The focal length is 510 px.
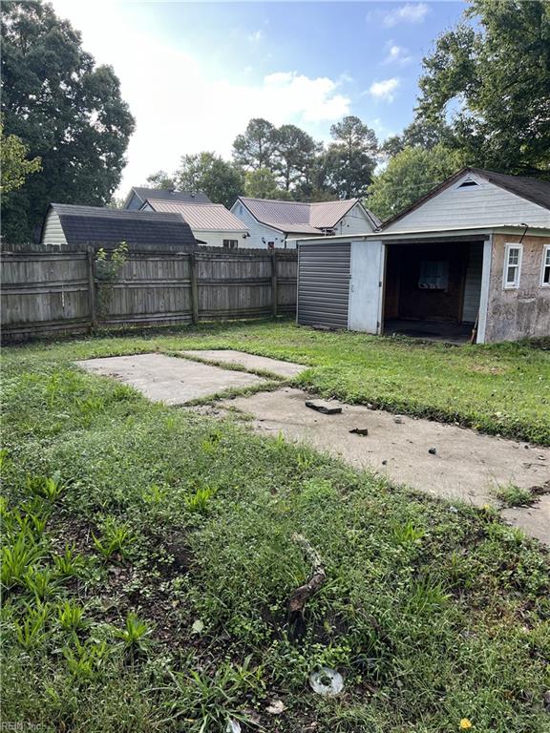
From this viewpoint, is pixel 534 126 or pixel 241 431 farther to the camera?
pixel 534 126

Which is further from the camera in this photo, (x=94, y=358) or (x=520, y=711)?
(x=94, y=358)

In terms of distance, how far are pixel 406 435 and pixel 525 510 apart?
1.38m

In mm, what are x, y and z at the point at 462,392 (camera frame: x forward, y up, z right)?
(5574, -285, 2038)

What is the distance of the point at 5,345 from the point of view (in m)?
9.04

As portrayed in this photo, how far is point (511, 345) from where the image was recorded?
8.98 metres

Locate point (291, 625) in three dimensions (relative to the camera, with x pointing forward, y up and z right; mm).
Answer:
(2000, -1010, 65)

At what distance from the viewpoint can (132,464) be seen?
3299 millimetres

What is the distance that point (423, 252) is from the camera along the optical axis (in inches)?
539

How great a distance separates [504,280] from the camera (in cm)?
898

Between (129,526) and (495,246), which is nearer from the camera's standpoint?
(129,526)

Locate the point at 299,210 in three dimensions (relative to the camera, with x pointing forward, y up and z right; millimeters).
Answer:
(31078, 9455, 1475)

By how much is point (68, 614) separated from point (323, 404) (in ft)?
11.3

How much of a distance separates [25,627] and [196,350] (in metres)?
6.63

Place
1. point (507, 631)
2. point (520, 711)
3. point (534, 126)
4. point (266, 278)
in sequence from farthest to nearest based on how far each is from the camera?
1. point (534, 126)
2. point (266, 278)
3. point (507, 631)
4. point (520, 711)

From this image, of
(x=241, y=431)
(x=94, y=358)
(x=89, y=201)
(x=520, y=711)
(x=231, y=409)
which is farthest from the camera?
(x=89, y=201)

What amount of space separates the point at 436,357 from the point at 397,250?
21.8ft

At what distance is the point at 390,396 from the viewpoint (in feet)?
17.2

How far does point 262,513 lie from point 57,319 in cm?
843

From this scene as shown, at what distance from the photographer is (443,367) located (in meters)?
7.13

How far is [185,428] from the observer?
161 inches

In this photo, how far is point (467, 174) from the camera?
521 inches

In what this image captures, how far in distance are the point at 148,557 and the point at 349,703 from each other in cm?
115
